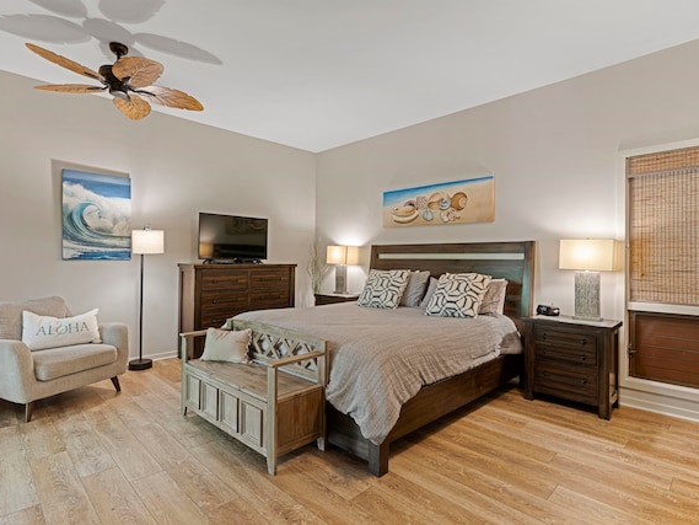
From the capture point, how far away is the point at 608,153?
3466 millimetres

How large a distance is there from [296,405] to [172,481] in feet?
2.52

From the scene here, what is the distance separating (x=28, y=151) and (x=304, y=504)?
4105mm

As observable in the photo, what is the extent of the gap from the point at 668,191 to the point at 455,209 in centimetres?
196

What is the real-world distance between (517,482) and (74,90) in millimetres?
4030

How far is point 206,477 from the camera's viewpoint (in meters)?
2.26

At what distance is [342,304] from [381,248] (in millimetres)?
1177

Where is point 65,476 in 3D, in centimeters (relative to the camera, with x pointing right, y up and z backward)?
(-160, -120, -228)

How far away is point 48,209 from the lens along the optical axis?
4018mm

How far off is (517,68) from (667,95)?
119cm

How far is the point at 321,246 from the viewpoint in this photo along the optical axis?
20.7 ft

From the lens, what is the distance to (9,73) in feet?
12.4

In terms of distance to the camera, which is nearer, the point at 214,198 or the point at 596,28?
the point at 596,28

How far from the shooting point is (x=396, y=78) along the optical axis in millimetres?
3722

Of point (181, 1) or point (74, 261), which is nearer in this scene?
point (181, 1)

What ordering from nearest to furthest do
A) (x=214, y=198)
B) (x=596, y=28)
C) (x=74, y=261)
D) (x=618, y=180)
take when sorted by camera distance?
(x=596, y=28) < (x=618, y=180) < (x=74, y=261) < (x=214, y=198)

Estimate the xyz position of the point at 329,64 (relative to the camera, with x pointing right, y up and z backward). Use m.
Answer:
(-0.17, 1.73, -3.48)

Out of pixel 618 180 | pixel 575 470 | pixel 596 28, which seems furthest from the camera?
pixel 618 180

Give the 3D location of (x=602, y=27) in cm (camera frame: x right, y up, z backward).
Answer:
(185, 171, -287)

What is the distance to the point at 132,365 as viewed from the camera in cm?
435

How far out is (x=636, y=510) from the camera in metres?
1.96

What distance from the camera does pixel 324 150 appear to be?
6255 millimetres

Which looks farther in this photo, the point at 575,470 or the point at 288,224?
the point at 288,224
